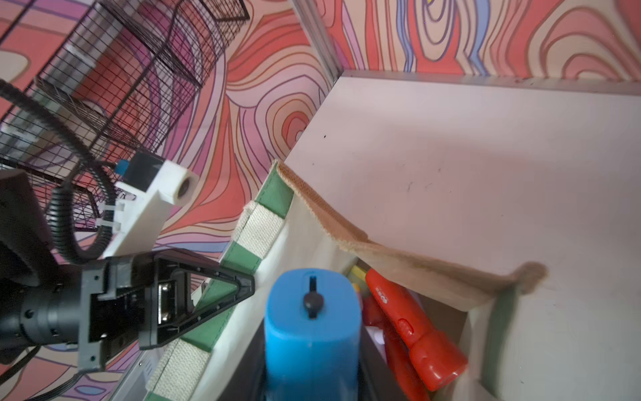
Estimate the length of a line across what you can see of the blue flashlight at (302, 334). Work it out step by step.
Physical span ≈ 2.9 cm
Edges: (264, 334), (360, 334)
Span in pixels = 360 − 264 = 96 px
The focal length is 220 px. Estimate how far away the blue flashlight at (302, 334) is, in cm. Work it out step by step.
Distance = focal length × physical span / span in pixels = 220 × 2.9 / 96 = 6.6 cm
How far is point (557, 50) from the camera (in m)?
0.318
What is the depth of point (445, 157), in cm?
38.0
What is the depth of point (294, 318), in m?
0.069
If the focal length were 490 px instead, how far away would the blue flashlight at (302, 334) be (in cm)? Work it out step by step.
Distance = focal length × physical span / span in pixels = 490 × 2.9 / 96 = 14.8 cm
